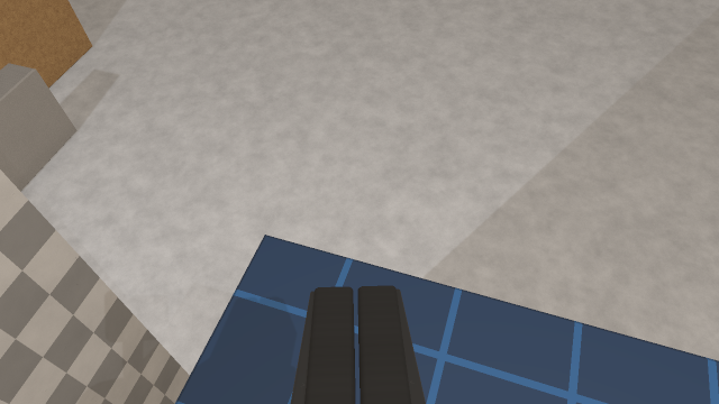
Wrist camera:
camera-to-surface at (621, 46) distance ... 6 feet.
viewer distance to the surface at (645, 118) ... 5 feet.
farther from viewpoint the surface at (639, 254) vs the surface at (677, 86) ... The surface at (677, 86).
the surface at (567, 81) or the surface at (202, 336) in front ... The surface at (202, 336).
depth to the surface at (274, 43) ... 6 feet.
